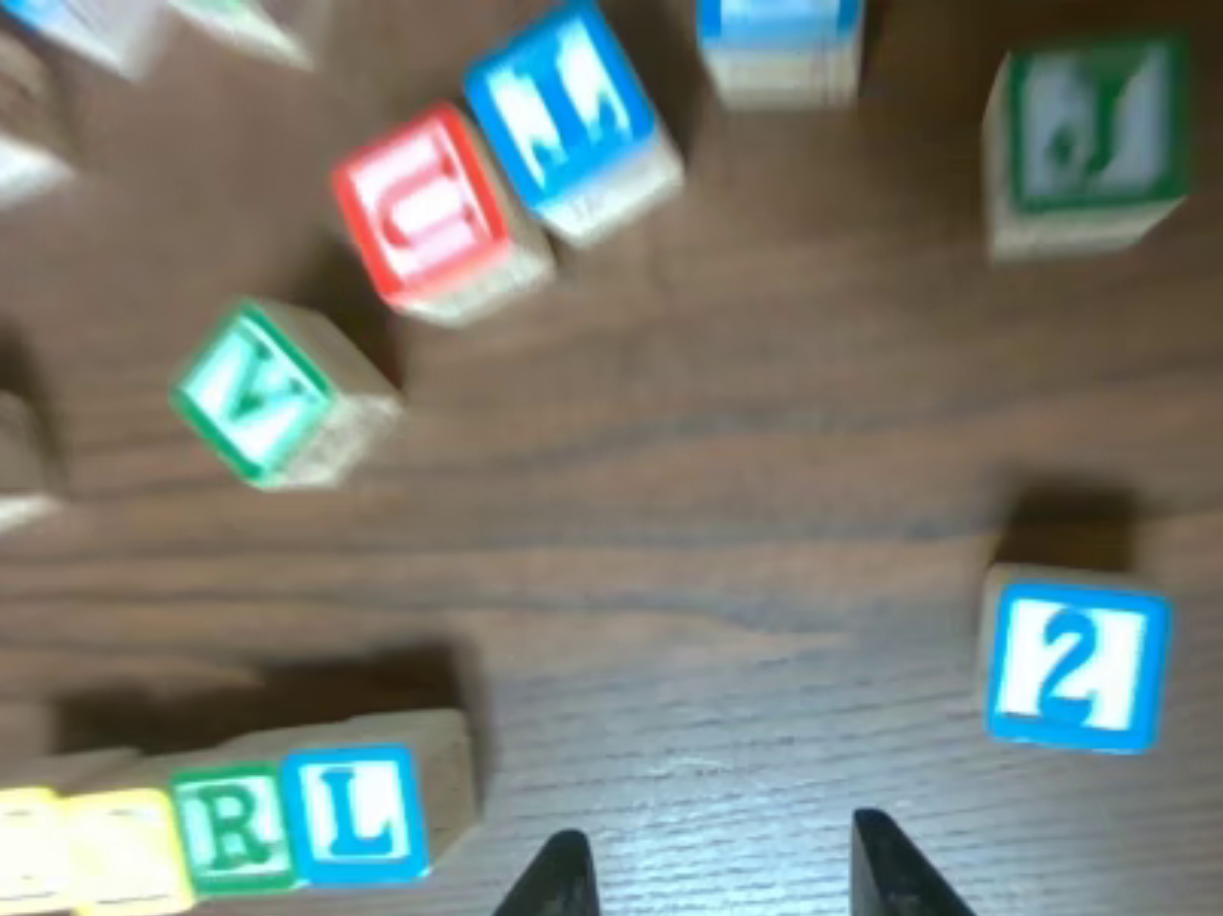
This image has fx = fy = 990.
[request] To hide the yellow block at pixel column 126, row 847, which half of the photo should you cover, the left or right?
[reply] left
[request] Tallying items from right to left across the image, does the cube at pixel column 454, row 254 get tallied before the yellow block at pixel column 126, row 847?
[reply] yes
